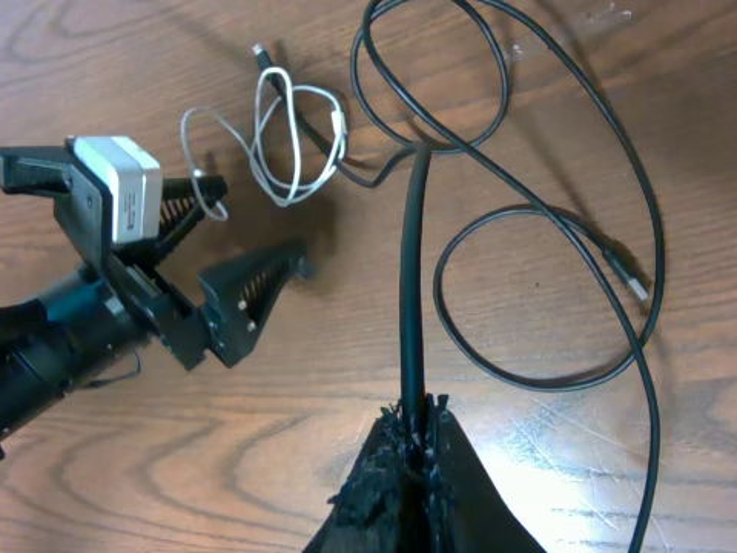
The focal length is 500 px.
**Question:** i need the depth for the spot at (410, 65)
(Unit: centimetres) Tell me briefly.
**Answer:** Close to 36.2 centimeters.

**Question:** i need the depth for the spot at (702, 418)
(Unit: centimetres) Tell me briefly.
**Answer:** Close to 26.3 centimeters.

**Question:** i need the depth for the spot at (403, 132)
(Unit: centimetres) Tell me briefly.
**Answer:** Close to 36.0 centimeters.

